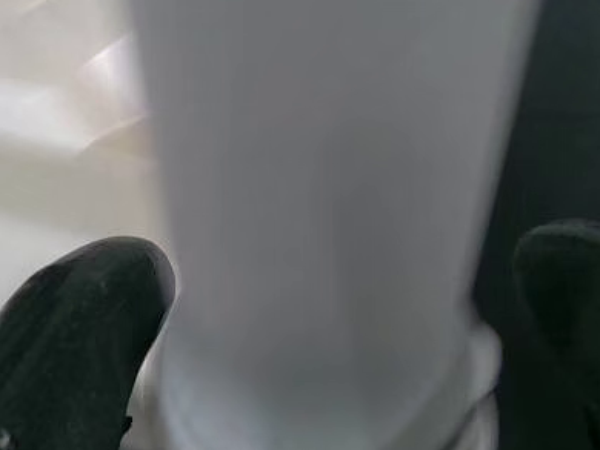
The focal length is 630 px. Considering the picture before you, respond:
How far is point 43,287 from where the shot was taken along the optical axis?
7.6 centimetres

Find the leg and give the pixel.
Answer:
[323, 140]

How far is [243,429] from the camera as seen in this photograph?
0.09 meters

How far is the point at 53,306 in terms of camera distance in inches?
2.75

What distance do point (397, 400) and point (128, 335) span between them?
0.131 feet

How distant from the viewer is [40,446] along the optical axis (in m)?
0.06

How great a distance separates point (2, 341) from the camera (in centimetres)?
6.5

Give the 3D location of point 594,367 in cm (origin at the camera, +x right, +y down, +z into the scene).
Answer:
(4.0, 1.9, 8.5)

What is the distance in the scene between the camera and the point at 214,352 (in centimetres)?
9.3

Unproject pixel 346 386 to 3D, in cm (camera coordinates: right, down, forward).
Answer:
(0.7, 2.3, 9.2)

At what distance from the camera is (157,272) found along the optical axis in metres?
0.09

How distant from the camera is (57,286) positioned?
7.6 cm

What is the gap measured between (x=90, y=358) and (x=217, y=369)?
26 mm

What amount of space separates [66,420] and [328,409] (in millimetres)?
39
